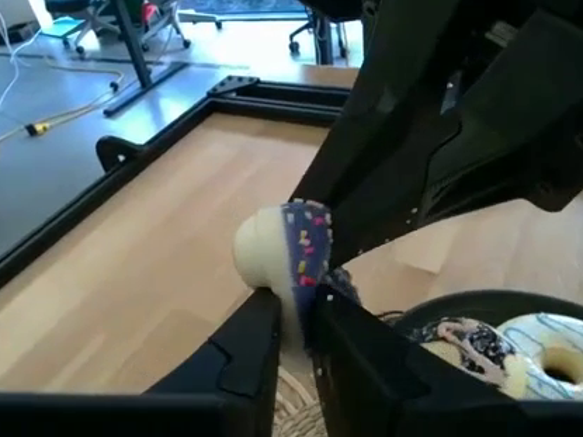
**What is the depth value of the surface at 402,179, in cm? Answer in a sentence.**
The surface at 402,179 has a depth from the camera of 11.4 cm.

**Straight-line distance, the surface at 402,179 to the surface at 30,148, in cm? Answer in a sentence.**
The segment joining the surface at 402,179 and the surface at 30,148 has a length of 326.7 cm.

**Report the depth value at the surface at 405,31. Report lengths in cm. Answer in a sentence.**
From where the picture was taken, the surface at 405,31 is about 11.7 cm away.

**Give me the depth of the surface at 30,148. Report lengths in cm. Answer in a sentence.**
The depth of the surface at 30,148 is 283.3 cm.

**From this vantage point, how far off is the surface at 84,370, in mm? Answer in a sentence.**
Measured from the camera, the surface at 84,370 is 352 mm away.

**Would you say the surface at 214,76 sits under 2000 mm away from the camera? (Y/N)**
N

